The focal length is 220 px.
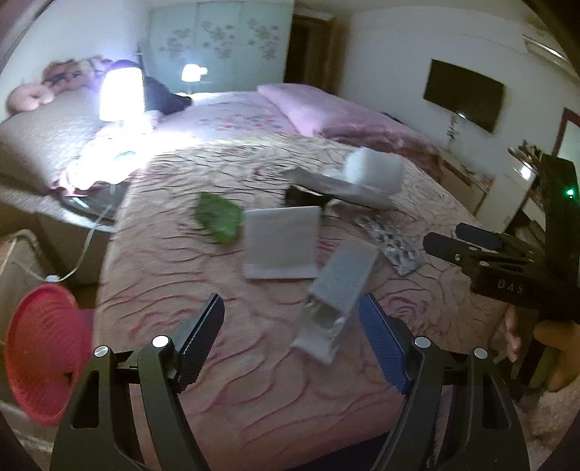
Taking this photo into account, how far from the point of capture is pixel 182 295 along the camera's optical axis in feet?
0.520

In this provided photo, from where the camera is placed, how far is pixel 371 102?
2.566 meters

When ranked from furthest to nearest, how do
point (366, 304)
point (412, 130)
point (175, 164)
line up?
point (412, 130) → point (175, 164) → point (366, 304)

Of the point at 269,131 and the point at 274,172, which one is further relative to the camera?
the point at 269,131

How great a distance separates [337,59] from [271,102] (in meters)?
2.631

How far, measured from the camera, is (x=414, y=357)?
64 mm

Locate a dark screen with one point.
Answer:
(463, 98)

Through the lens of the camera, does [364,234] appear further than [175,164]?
No

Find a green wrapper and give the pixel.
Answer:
(217, 217)

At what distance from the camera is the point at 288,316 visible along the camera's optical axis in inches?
6.38

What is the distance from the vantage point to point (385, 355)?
0.249 ft

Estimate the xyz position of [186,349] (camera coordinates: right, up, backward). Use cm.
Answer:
(-3.8, -3.9, -6.8)

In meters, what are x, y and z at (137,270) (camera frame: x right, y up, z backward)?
(-0.135, -0.026, -0.164)

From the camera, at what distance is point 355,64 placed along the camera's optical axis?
2.591 m

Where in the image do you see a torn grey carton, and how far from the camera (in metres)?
[344,279], 0.159 metres

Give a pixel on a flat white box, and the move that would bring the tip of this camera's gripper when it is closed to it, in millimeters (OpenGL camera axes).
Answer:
(282, 243), offset (-5, 33, -49)

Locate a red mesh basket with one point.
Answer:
(43, 351)

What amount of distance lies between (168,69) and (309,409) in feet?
12.749

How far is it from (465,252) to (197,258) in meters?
0.217

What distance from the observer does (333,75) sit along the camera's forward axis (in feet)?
9.914

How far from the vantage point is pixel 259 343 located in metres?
0.143

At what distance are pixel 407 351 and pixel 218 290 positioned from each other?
0.143 metres
